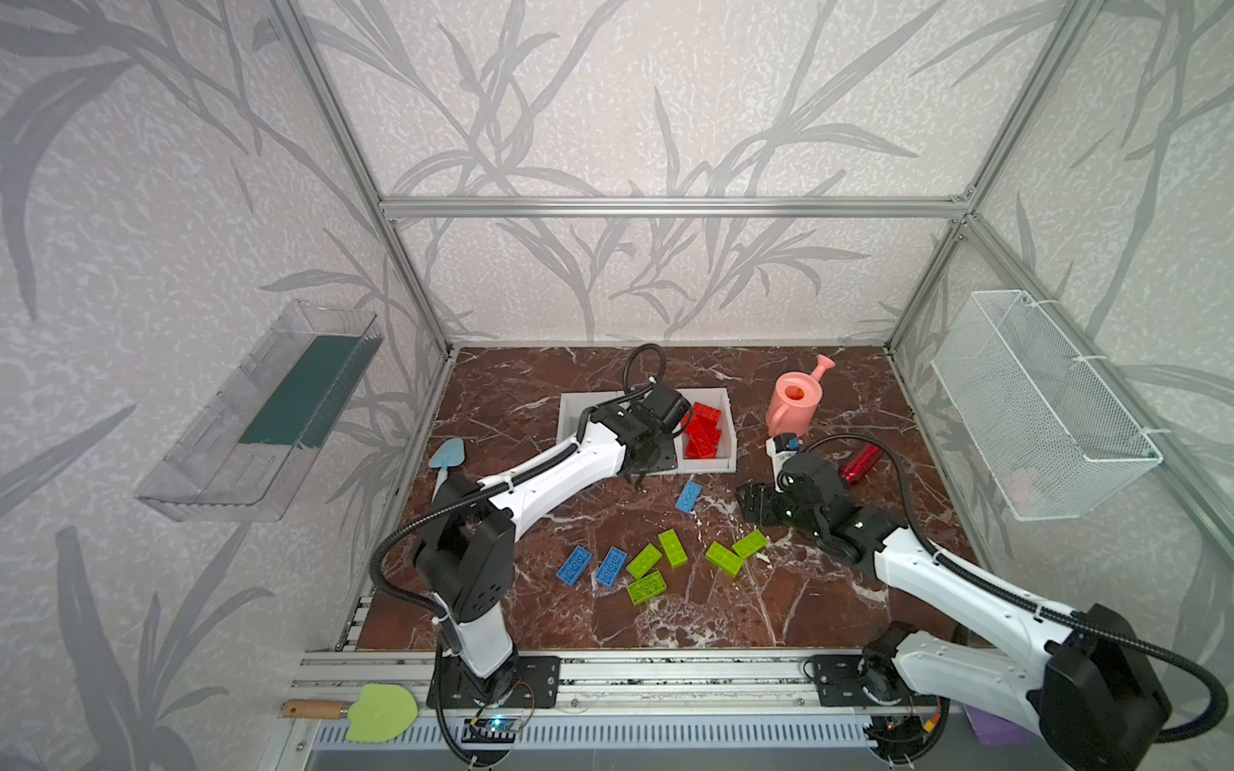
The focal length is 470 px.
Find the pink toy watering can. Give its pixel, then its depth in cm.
(792, 408), 96.9 cm
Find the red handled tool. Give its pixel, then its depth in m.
(864, 460), 0.974 m
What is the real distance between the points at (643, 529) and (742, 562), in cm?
19.4
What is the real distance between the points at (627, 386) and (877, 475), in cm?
58.3
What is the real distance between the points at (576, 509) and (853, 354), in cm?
79.7
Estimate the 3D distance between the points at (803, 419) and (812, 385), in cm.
7.3
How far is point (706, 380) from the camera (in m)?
1.165
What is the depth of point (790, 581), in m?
0.858
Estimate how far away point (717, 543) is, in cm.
88.3
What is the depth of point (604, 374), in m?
1.174
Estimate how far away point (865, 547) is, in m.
0.572
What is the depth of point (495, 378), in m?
1.166
